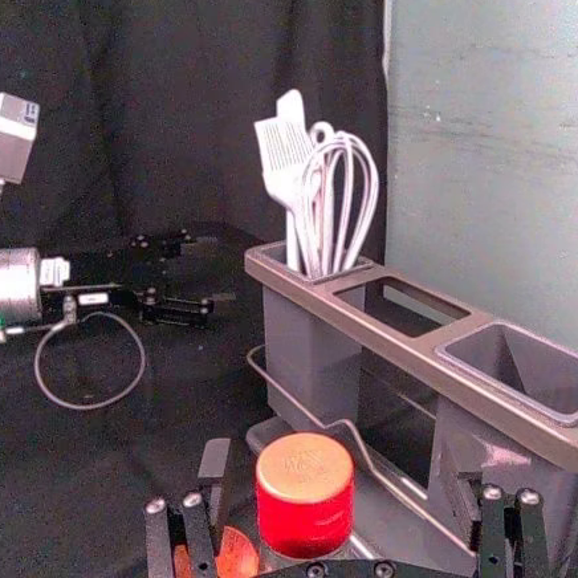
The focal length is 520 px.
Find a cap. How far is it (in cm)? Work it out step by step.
Position in the image: (302, 491)
Opposite edges: (256, 495), (353, 495)
Size in pixels = 353 - 256 = 97 px
Actual size: about 2.8 cm
Distance = focal length * actual size / size in pixels = 520 * 2.8 / 97 = 15.0 cm
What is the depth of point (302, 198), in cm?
31.5
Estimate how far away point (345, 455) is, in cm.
15.9
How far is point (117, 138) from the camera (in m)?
0.815
